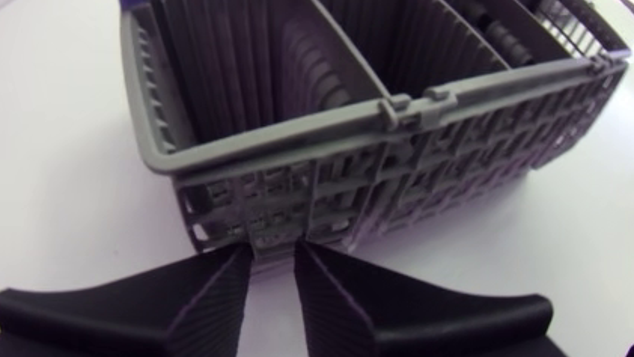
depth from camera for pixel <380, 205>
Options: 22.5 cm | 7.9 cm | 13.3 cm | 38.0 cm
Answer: 13.3 cm
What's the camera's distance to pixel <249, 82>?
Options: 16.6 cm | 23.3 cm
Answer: 16.6 cm
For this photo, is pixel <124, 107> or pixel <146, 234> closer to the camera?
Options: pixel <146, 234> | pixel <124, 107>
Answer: pixel <146, 234>
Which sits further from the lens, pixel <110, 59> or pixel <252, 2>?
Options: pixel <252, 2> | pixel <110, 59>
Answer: pixel <110, 59>
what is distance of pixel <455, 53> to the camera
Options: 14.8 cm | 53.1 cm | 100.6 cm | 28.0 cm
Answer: 14.8 cm
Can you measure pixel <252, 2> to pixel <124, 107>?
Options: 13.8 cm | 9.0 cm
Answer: 13.8 cm
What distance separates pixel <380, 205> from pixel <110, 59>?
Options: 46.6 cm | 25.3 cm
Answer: 25.3 cm
